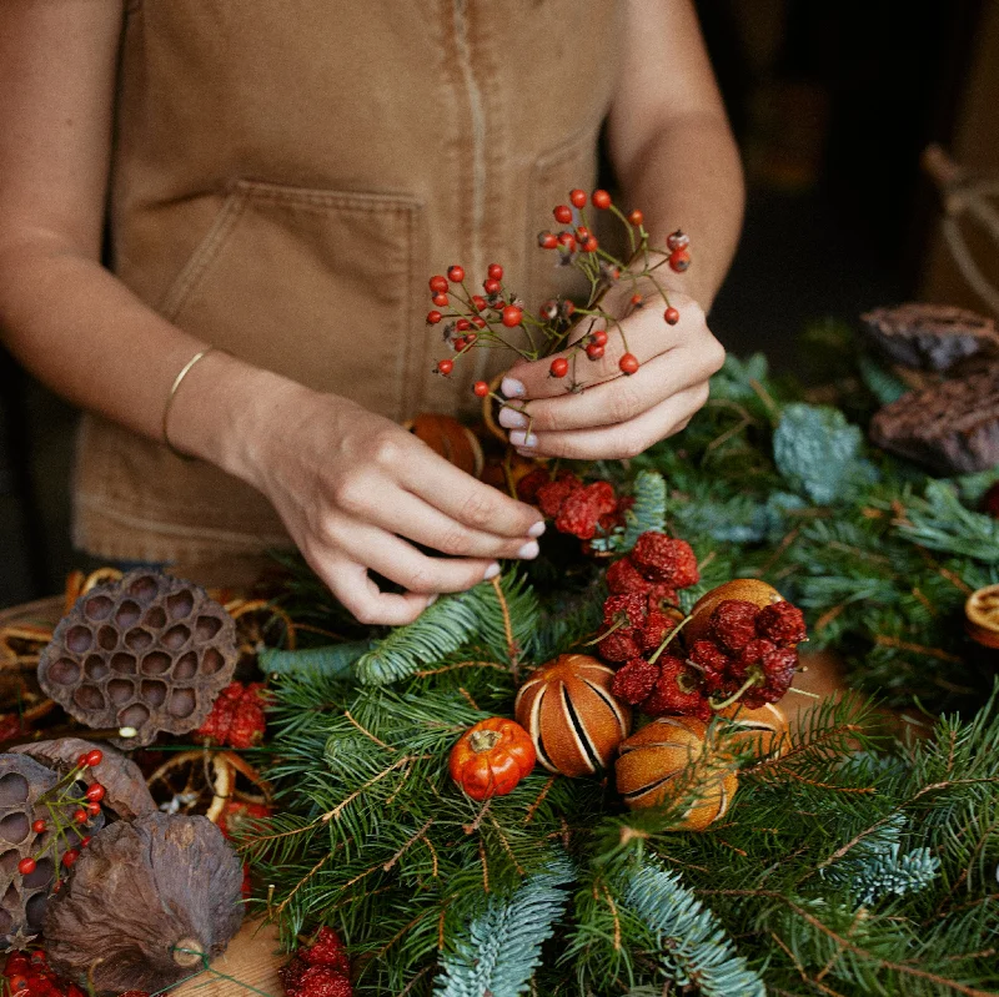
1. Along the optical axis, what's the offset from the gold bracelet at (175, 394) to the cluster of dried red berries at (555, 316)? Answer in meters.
-0.12 m
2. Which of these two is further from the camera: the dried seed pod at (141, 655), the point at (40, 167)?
the point at (40, 167)
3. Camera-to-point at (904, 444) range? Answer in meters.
0.88 m
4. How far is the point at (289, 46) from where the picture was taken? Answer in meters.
0.83 m
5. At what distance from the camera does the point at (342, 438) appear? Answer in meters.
0.73 m
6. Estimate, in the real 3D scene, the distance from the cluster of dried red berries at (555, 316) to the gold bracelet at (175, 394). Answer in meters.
0.24 m
